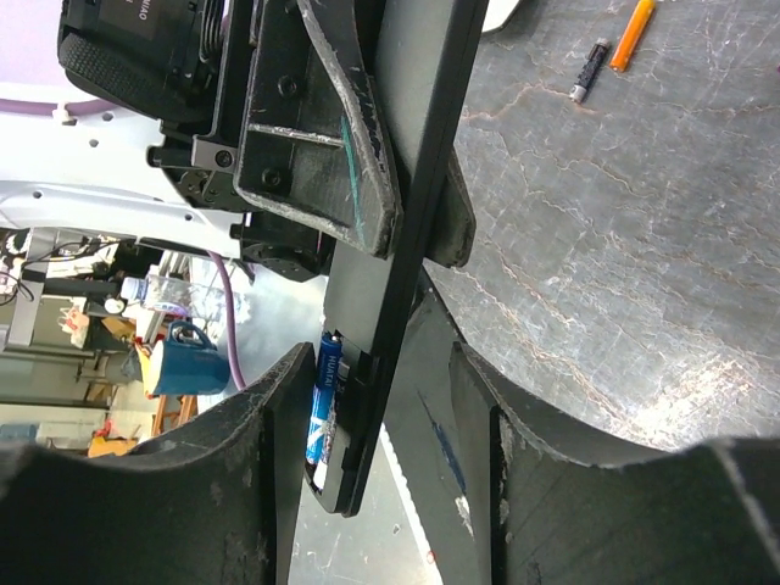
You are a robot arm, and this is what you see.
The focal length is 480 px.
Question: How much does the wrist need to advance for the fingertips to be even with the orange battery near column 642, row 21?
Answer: The gripper's remaining advance to be level with the orange battery near column 642, row 21 is 24.4 cm.

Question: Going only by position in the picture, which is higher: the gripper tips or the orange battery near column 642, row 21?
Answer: In the picture, the orange battery near column 642, row 21 appears higher than the gripper tips.

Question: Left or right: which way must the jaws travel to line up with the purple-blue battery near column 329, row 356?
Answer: Relative to my fingers, the purple-blue battery near column 329, row 356 is on my left.

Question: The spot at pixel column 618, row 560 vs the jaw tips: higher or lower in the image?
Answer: The spot at pixel column 618, row 560 is lower in the image.

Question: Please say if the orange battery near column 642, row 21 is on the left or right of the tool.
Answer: In this image, the orange battery near column 642, row 21 sits on the gripper's right.

